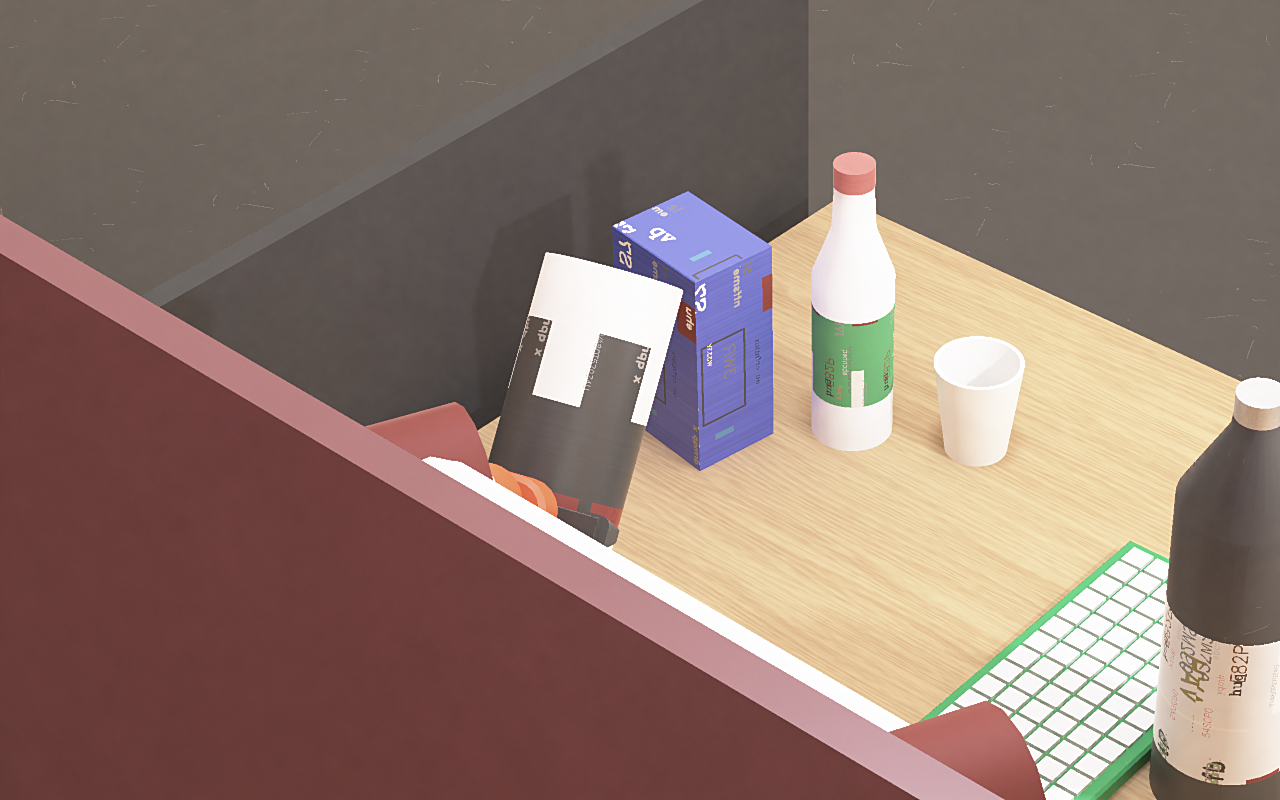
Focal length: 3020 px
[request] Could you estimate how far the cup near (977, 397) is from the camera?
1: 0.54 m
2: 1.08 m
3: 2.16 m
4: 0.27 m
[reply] 3
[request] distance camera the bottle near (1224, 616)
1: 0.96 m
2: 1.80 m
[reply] 2
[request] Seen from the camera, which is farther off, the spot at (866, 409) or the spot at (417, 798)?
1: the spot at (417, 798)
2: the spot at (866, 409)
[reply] 2
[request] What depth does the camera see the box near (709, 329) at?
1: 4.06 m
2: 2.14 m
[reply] 2
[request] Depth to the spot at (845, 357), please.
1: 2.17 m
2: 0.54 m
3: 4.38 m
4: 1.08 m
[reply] 1
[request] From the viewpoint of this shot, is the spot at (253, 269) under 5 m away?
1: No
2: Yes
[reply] 2
